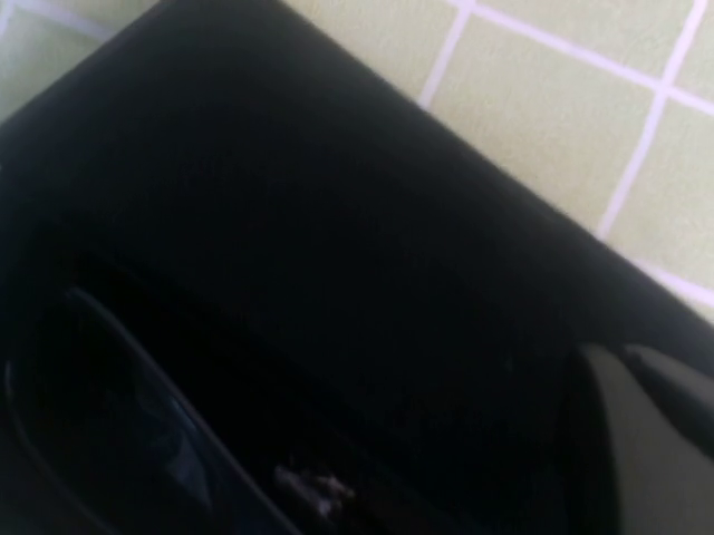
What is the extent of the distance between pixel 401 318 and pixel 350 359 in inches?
0.50

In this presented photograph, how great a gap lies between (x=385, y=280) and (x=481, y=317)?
0.02m

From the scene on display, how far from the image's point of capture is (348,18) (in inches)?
5.92

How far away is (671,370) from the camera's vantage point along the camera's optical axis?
107 mm

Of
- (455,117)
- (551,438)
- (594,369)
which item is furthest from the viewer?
(455,117)

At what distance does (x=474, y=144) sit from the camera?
150 millimetres

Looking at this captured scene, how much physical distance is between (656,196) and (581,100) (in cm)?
2.7

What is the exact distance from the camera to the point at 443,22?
0.493 ft

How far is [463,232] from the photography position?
139 mm

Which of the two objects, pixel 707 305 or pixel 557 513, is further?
pixel 707 305

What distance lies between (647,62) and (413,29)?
0.05 metres

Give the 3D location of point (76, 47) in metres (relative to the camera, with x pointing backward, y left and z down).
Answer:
(-0.151, 0.062, -0.052)

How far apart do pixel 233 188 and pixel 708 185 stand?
10.3 cm

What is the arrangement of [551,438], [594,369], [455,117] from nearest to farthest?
[594,369], [551,438], [455,117]

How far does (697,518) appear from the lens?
0.224 feet

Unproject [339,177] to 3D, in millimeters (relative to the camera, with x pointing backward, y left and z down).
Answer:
(-138, 3, -21)

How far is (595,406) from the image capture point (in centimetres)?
9.7

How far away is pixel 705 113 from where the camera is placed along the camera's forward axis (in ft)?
0.49

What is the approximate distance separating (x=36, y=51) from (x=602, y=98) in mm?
126

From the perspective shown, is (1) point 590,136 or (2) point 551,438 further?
(1) point 590,136

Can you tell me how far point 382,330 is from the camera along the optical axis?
0.13 m

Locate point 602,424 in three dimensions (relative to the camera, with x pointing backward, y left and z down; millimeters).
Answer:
(-91, -33, 19)
